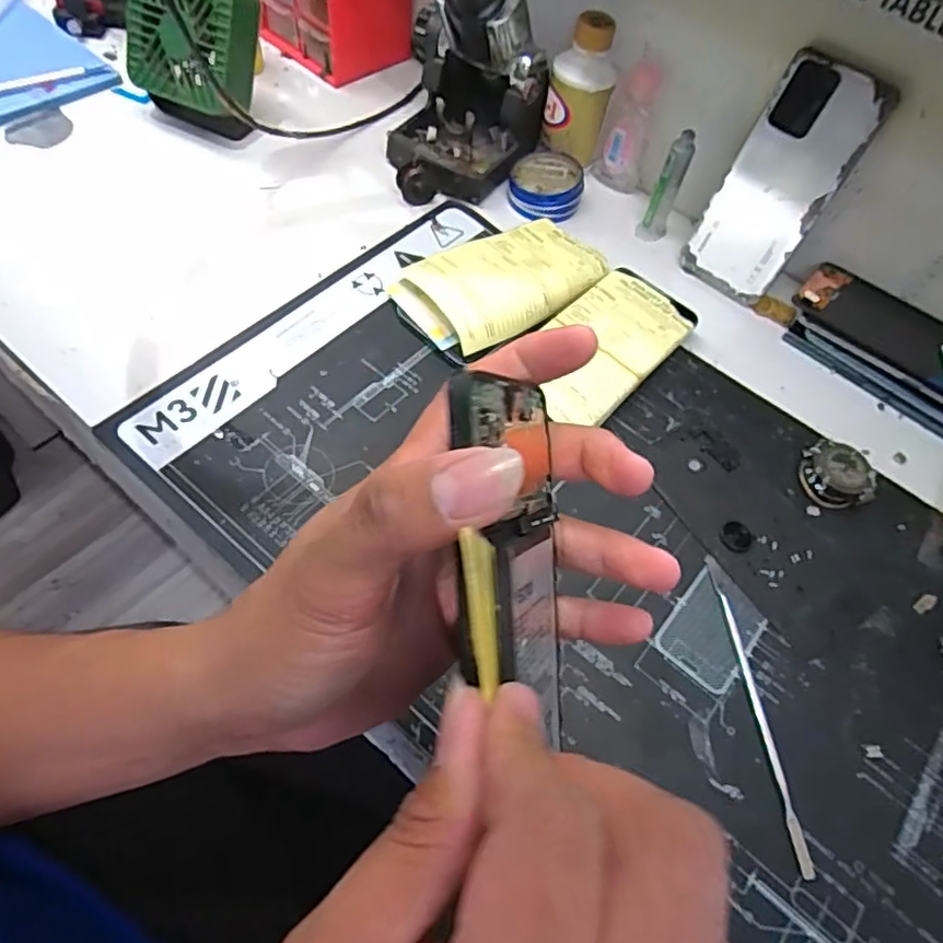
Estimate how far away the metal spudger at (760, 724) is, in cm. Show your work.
Endpoints: (708, 566), (805, 881)
Real span ≈ 18.2 cm
Apparent span = √((805 − 708)² + (881 − 566)²) = 330 px
Focal length ≈ 650 px
Depth = focal length × real span ÷ apparent span = 650 × 18.2 ÷ 330 = 35.8 cm
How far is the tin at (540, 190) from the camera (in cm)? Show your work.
Endpoints: (507, 186), (584, 186)
Real span ≈ 6.5 cm
Apparent span = 584 − 507 = 77 px
Depth = focal length × real span ÷ apparent span = 650 × 6.5 ÷ 77 = 54.9 cm
